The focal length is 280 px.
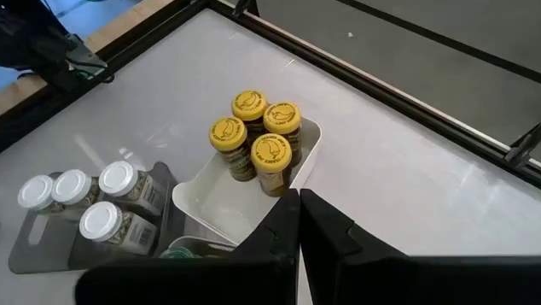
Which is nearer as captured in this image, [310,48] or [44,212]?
[44,212]

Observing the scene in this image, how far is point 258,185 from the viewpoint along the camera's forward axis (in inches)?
17.28

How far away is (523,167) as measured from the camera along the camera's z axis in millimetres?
384

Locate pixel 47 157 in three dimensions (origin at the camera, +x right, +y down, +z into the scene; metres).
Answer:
(-0.429, 0.010, 0.533)

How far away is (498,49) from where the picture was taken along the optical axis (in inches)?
62.30

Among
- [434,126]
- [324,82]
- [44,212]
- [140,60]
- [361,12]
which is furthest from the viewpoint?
[361,12]

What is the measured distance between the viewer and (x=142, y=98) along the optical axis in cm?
57.7

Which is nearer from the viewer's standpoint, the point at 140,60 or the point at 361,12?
the point at 140,60

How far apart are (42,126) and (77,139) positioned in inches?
4.17

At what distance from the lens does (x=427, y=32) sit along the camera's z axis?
1.737 meters

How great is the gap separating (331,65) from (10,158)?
0.653 meters

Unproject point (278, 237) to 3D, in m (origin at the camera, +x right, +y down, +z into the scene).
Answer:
(0.002, 0.020, 0.066)

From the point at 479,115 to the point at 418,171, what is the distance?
1.308 metres

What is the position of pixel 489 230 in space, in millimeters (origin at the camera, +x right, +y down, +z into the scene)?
(297, 105, 367)

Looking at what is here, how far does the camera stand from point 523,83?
4.759 ft

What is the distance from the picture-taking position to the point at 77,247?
1.404ft

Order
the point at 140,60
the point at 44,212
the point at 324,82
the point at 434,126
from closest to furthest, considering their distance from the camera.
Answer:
the point at 44,212, the point at 434,126, the point at 324,82, the point at 140,60

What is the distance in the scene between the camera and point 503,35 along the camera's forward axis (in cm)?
163.1

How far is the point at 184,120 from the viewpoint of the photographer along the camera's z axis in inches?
20.93

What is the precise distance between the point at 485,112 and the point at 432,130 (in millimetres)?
1281

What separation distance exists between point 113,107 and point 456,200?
0.644 metres

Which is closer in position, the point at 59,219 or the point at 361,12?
the point at 59,219

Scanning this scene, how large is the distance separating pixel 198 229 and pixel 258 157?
168mm
